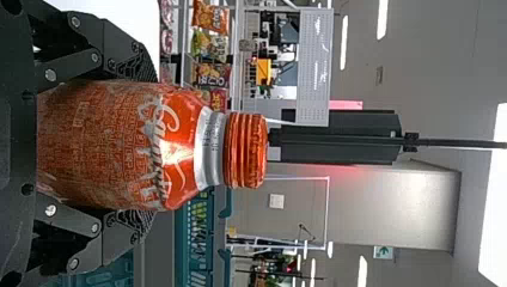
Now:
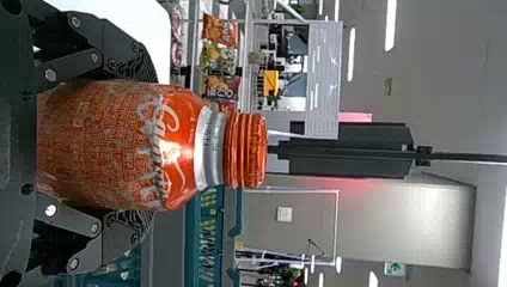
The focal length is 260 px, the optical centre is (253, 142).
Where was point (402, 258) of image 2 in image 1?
[390, 242]
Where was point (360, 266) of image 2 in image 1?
[350, 250]
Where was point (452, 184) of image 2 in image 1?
[438, 170]
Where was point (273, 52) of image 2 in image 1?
[265, 40]
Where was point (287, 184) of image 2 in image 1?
[278, 171]
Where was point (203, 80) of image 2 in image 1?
[194, 68]
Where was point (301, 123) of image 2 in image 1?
[293, 111]
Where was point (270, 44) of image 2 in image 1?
[262, 32]
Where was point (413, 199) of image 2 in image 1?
[400, 184]
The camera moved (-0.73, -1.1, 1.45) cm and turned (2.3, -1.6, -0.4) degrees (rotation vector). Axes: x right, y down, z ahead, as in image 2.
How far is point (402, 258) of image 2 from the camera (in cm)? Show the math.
Same point in image 1: (390, 242)
Lens distortion: small
With the camera's turn undone = (390, 242) rotated by (-2.3, 1.6, 0.4) degrees = (401, 257)
Shift in x = 401 - 402 = -1 px, too small to triangulate
Estimated depth: about 218.1 cm
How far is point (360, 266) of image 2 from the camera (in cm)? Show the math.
Same point in image 1: (350, 250)
Lens distortion: small
With the camera's turn undone = (350, 250) rotated by (-2.3, 1.6, 0.4) degrees = (359, 264)
Shift in y = 264 - 266 = -2 px, too small to triangulate
Estimated depth: about 469.2 cm
